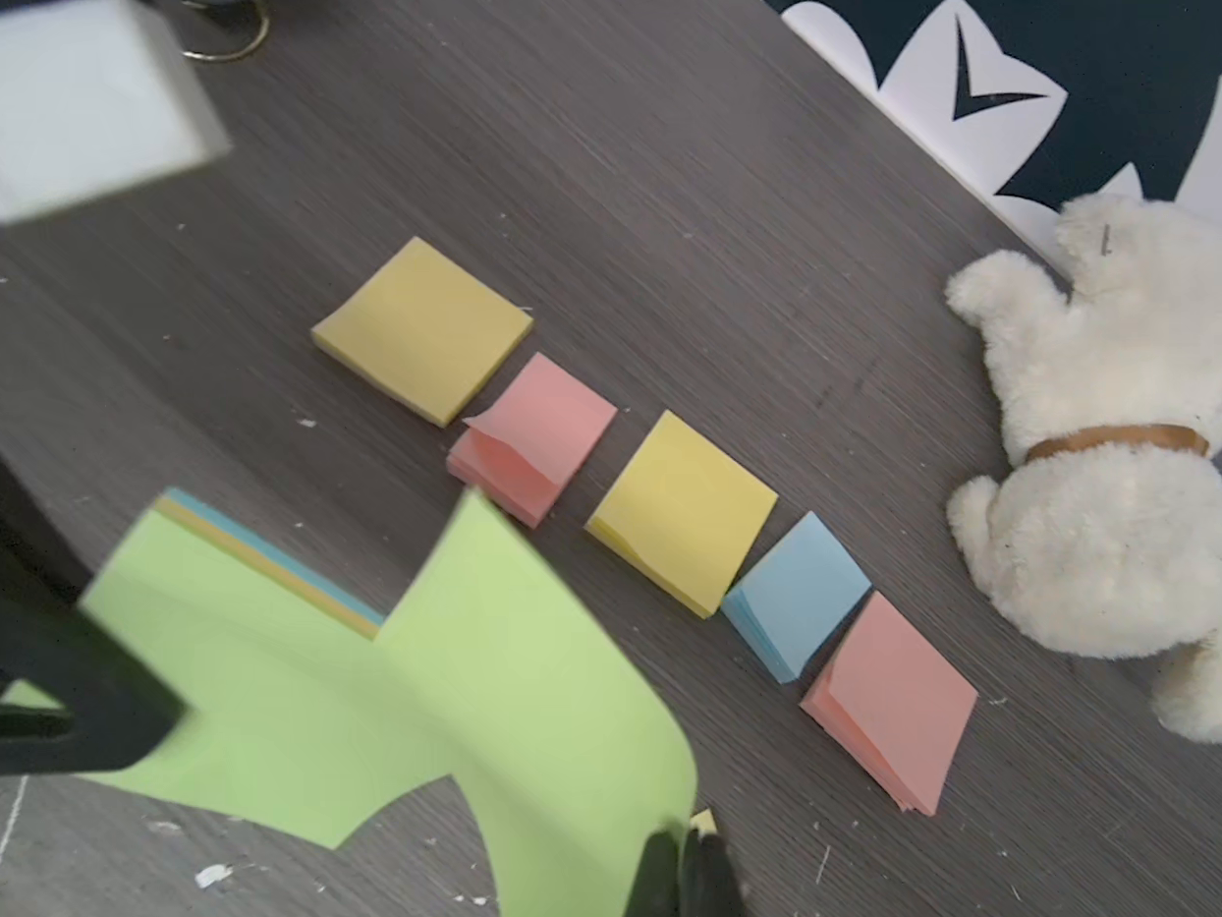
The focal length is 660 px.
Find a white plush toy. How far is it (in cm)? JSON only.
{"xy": [1098, 546], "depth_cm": 32.1}
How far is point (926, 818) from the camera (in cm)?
33.6
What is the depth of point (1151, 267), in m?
0.346
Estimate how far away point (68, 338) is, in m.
0.296
